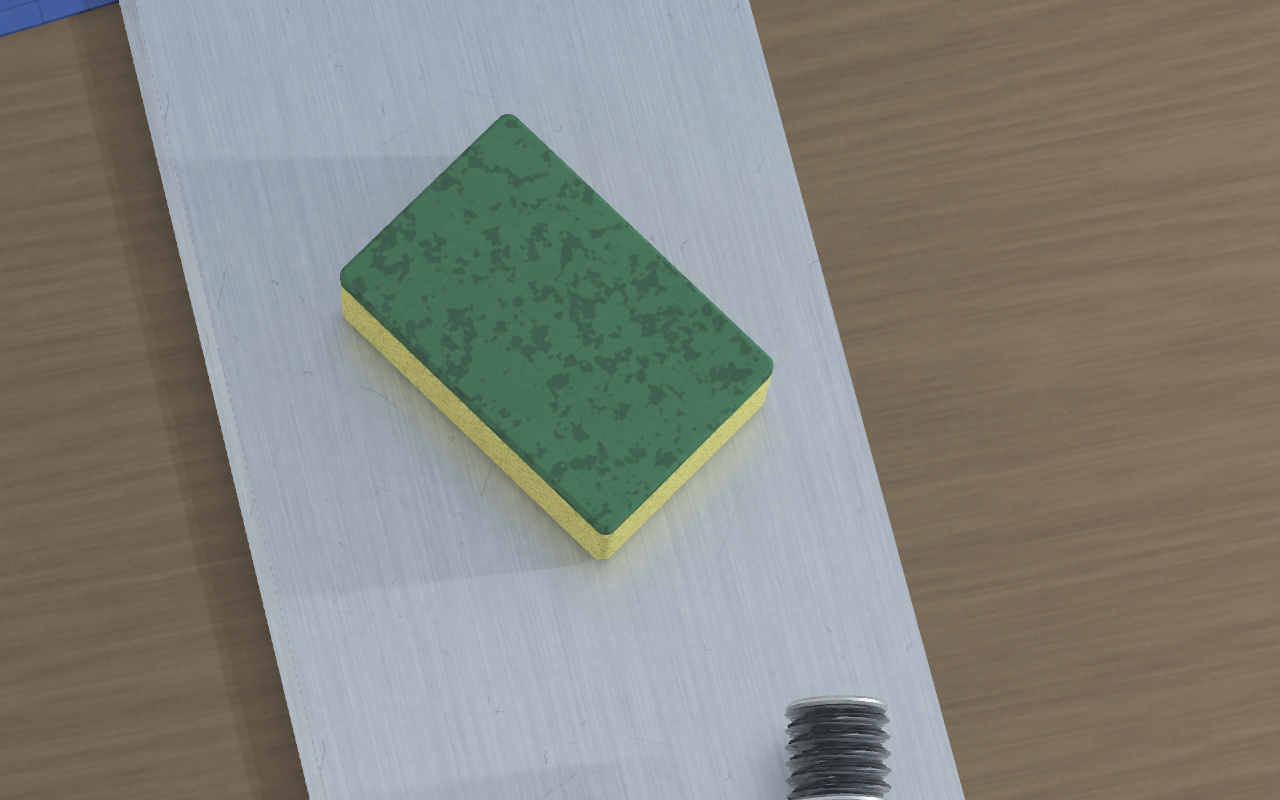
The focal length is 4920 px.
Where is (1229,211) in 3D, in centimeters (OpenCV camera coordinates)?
(18.2, -5.8, 151.8)

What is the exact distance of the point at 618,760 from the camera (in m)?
1.216

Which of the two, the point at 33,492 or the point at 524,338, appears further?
the point at 33,492

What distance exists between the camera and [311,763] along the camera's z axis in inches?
57.30

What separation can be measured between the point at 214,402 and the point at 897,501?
209 millimetres

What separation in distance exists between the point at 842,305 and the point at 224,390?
0.190m

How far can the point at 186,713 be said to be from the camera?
1466 mm

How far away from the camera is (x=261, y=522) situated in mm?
1227

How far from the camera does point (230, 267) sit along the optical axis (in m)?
1.243

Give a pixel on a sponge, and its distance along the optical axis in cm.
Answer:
[554,336], 120.5 cm

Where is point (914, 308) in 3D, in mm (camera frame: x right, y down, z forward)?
(84, -28, 1506)

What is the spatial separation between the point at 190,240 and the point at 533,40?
260 mm

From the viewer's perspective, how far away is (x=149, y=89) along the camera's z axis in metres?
1.504

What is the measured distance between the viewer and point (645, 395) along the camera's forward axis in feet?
3.945

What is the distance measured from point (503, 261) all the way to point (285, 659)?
286mm

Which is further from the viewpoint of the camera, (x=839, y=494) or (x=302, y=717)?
(x=302, y=717)

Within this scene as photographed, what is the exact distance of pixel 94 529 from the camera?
1.478 meters
